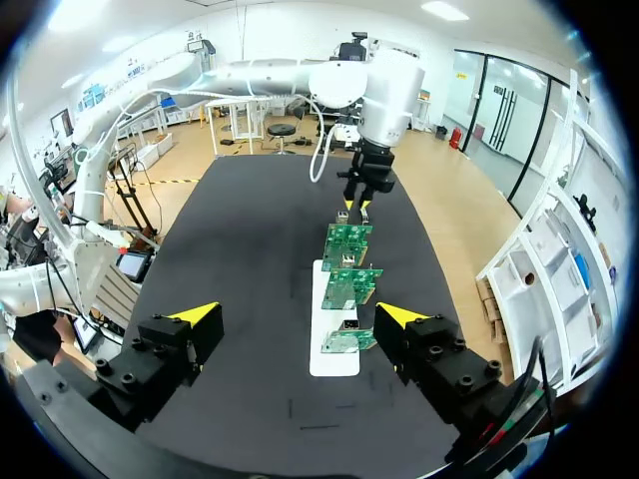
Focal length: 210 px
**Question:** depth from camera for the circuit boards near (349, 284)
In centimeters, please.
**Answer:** 27.5

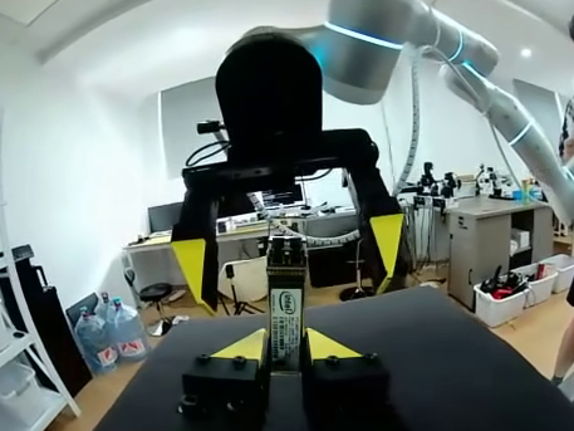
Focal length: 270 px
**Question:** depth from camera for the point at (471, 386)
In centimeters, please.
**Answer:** 24.7

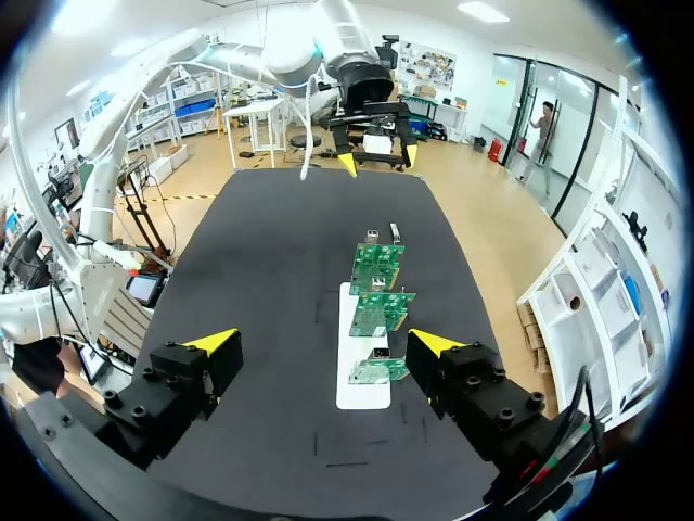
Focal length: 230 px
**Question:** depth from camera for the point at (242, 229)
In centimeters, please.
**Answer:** 52.6

